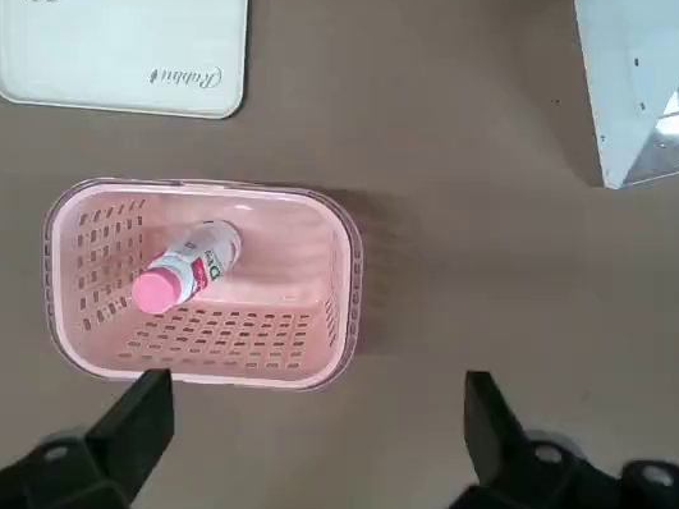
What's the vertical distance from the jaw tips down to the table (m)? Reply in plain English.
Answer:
The drop is 0.478 meters.
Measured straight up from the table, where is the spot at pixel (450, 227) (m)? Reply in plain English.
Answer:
It's 0.000 meters up.
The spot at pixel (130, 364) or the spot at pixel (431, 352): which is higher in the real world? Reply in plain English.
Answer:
The spot at pixel (130, 364) is higher.
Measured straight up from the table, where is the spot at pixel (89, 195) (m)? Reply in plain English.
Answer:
Its height is 0.170 meters.
